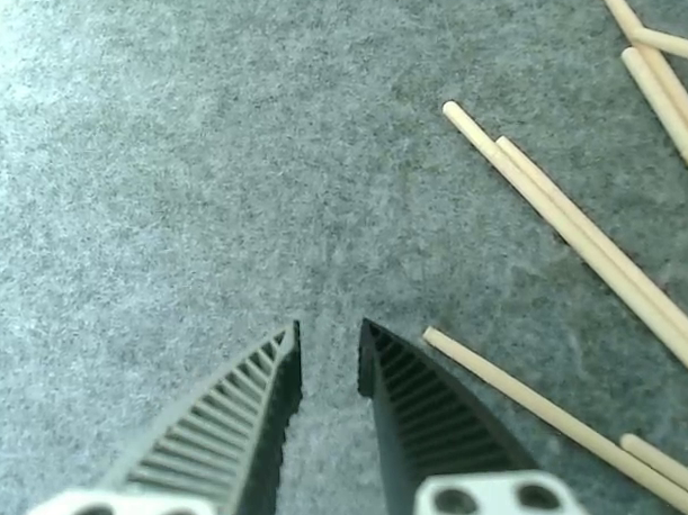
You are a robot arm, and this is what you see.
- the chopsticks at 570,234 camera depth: 169 mm.
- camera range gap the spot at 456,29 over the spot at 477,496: 121 mm.
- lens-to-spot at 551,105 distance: 184 mm.
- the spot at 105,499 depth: 72 mm.
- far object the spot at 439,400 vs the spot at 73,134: The spot at 73,134.
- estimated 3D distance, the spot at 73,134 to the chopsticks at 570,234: 193 mm.
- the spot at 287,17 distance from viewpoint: 206 mm.
